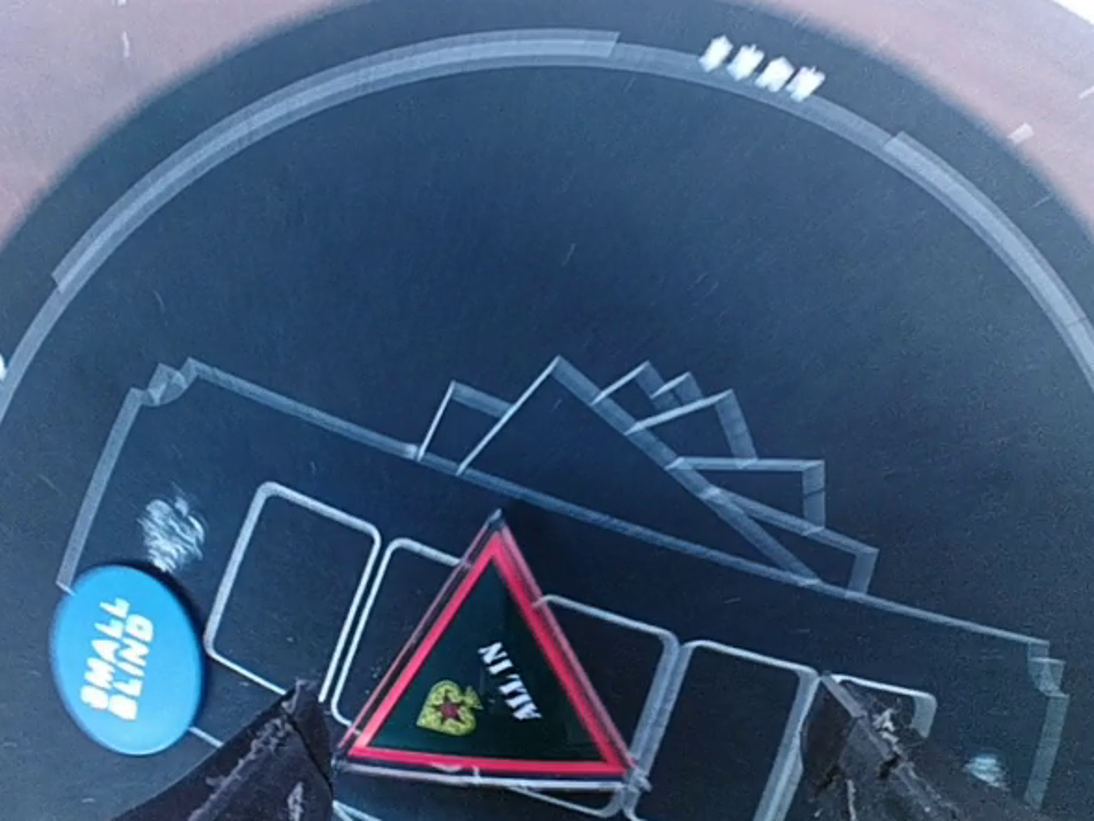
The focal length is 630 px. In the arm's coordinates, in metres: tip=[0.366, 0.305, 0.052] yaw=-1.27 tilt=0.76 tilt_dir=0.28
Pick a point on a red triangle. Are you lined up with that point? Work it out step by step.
Red triangle: pixel (598, 762)
Where the gripper would land if it went straight down: (571, 697)
Offset right in the picture ~ 0.006 m
Offset up in the picture ~ -0.015 m
Picture right, in the arm's axes = (cos(yaw), sin(yaw)) = (cos(-1.27), sin(-1.27)) = (0.296, -0.955)
Picture up, in the arm's axes = (-sin(yaw), cos(yaw)) = (0.955, 0.296)
Move = offset right * picture right + offset up * picture up = 0.006 * (0.296, -0.955) + (-0.015) * (0.955, 0.296) = (-0.013, -0.010) m
Goal = tip + move = (0.366, 0.305) + (-0.013, -0.010) = (0.353, 0.295) m
Distance to move = sqrt((-0.013)**2 + (-0.010)**2) = 0.016 m
Lined up (within 0.02 m)? 0.016 < 0.02, so yes
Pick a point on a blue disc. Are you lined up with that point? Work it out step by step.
Blue disc: pixel (127, 656)
Where the gripper would land if it went straight down: (571, 697)
Offset right in the picture ~ -0.111 m
Offset up in the picture ~ 0.001 m
Picture right, in the arm's axes = (cos(yaw), sin(yaw)) = (cos(-1.27), sin(-1.27)) = (0.296, -0.955)
Picture up, in the arm's axes = (-sin(yaw), cos(yaw)) = (0.955, 0.296)
Move = offset right * picture right + offset up * picture up = -0.111 * (0.296, -0.955) + 0.001 * (0.955, 0.296) = (-0.032, 0.106) m
Goal = tip + move = (0.366, 0.305) + (-0.032, 0.106) = (0.334, 0.411) m
Distance to move = sqrt((-0.032)**2 + 0.106**2) = 0.111 m
Lined up (within 0.02 m)? 0.111 >= 0.02, so no
